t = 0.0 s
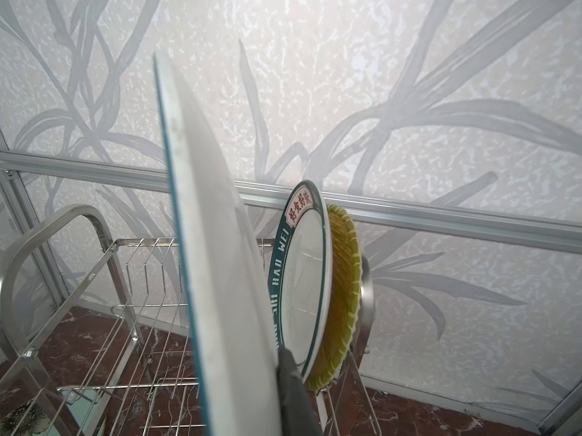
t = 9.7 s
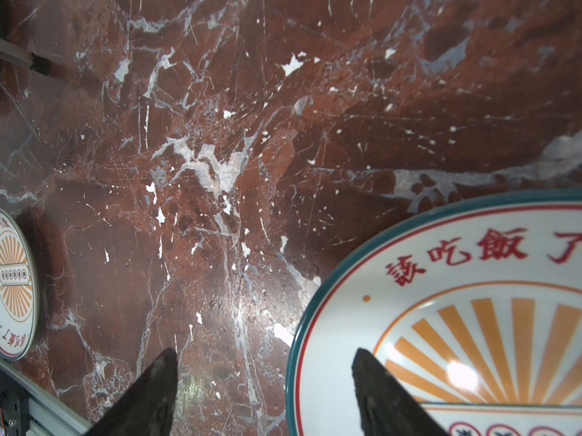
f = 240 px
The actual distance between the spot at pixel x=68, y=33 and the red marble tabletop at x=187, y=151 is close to 194 mm.
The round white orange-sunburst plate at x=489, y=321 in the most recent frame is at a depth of 118 mm.
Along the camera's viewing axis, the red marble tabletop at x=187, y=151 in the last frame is 178 mm out.
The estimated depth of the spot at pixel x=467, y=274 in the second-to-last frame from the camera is 455 mm.
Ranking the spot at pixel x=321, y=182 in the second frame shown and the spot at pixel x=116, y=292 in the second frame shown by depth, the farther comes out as the spot at pixel x=116, y=292 in the second frame shown.
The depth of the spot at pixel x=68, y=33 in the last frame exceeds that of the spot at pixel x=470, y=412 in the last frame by 98 mm.
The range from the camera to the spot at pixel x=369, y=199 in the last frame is 138 mm.
